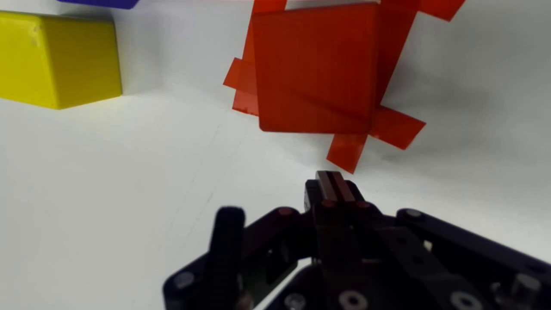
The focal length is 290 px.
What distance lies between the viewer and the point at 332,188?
14.1 cm

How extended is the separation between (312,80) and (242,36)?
7.4 centimetres

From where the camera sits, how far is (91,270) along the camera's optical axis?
11.65 inches

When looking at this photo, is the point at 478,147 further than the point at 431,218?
Yes

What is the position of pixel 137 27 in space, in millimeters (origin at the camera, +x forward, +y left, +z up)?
(190, 86, 82)

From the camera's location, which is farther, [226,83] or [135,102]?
[135,102]

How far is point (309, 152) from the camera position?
0.184 meters

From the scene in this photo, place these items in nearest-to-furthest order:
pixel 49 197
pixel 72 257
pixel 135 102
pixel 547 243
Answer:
pixel 547 243
pixel 135 102
pixel 49 197
pixel 72 257

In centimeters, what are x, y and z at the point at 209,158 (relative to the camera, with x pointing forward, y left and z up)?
(20.8, 4.3, -0.3)

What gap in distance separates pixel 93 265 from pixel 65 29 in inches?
9.08

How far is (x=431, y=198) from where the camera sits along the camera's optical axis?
0.172m

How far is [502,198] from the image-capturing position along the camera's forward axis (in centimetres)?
16.0

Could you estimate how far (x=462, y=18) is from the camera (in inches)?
5.45

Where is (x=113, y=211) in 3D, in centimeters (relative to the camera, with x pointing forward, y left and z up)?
(25.7, 13.7, -5.0)

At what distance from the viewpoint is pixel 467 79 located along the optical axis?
0.146 meters

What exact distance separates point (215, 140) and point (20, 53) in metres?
0.116

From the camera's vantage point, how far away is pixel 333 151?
179mm

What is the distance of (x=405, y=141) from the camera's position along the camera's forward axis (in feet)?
0.541

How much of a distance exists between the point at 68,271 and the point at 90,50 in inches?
9.84

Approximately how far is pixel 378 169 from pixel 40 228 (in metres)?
0.329

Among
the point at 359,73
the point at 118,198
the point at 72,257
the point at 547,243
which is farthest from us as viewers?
the point at 72,257

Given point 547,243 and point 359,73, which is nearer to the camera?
point 359,73

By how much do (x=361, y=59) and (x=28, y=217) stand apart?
0.350 meters
